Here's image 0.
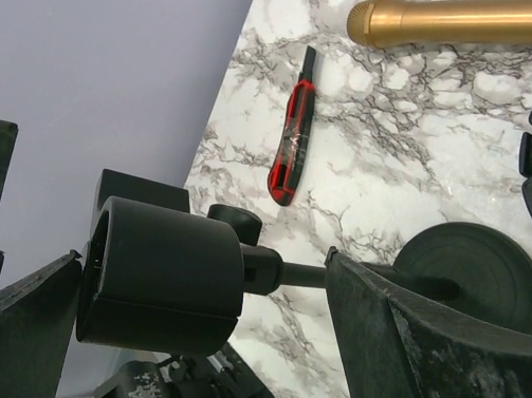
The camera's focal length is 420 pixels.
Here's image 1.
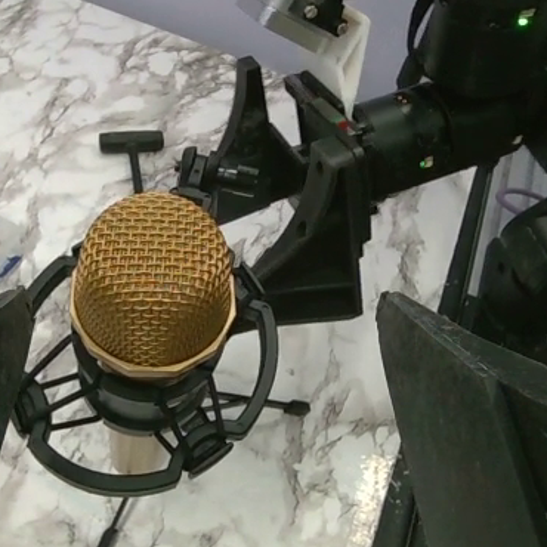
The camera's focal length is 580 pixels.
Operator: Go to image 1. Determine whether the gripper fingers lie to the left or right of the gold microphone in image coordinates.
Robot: right
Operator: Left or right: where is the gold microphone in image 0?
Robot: right
